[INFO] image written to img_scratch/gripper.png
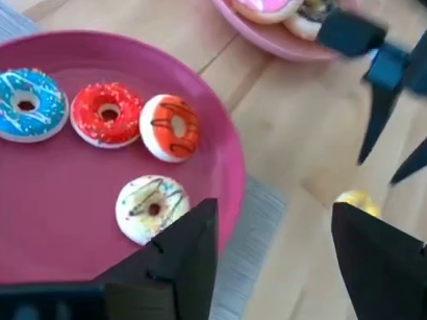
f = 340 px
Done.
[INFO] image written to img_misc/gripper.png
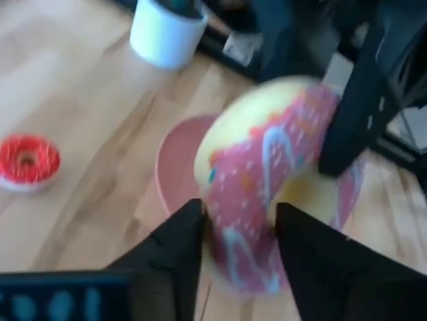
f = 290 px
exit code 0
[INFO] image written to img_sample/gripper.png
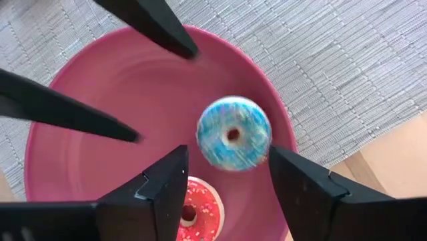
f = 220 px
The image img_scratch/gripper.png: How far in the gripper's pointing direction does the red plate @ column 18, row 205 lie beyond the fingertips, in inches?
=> Approx. 3.4 in.
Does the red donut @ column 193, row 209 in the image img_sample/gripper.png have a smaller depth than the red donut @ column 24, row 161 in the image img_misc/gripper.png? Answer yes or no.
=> Yes.
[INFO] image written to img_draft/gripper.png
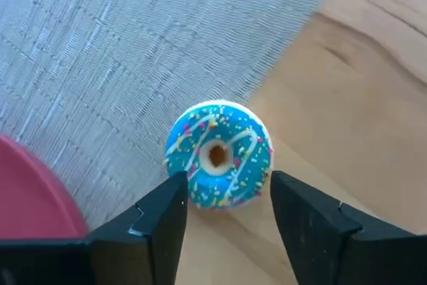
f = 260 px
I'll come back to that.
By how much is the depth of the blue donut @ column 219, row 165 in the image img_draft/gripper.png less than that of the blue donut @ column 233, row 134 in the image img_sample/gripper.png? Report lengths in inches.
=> 0.9 in.
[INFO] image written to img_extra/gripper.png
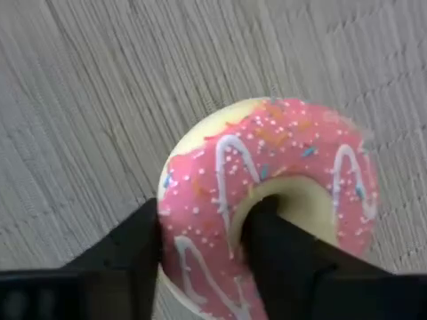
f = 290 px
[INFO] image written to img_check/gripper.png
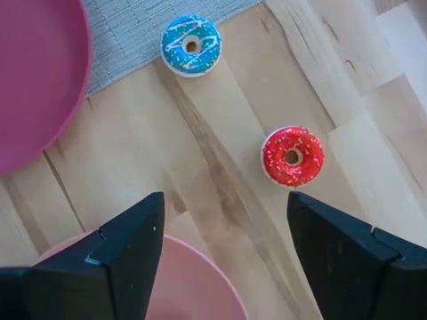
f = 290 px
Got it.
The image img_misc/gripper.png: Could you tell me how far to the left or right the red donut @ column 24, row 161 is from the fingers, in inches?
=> Left by 6.6 in.
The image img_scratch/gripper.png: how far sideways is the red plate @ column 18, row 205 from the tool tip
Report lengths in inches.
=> Left by 6.0 in.
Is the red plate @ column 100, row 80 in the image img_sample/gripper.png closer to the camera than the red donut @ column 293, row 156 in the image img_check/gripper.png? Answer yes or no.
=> Yes.
